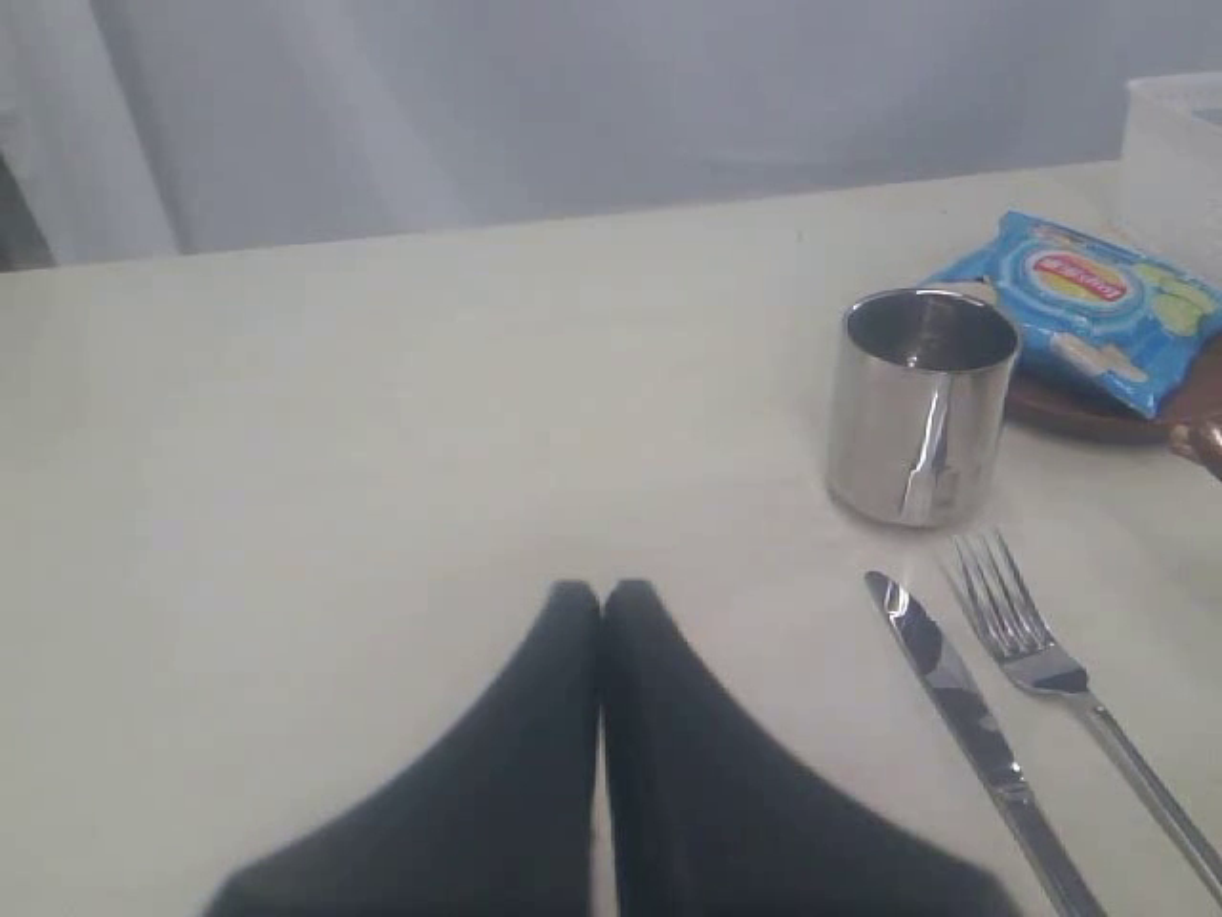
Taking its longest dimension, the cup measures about 0.097 m.
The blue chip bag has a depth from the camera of 0.454 m.
